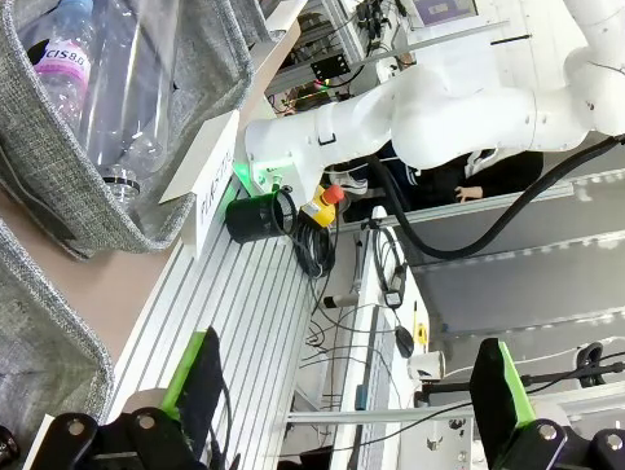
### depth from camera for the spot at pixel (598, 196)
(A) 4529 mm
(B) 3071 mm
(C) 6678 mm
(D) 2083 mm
B

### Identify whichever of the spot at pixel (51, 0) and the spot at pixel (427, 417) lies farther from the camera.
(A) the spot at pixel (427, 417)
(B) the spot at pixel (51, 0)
A

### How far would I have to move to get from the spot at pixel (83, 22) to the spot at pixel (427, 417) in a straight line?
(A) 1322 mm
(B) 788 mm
B

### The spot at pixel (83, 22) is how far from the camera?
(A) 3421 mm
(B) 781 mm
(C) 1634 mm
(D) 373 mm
D

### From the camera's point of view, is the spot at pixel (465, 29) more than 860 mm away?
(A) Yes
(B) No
A

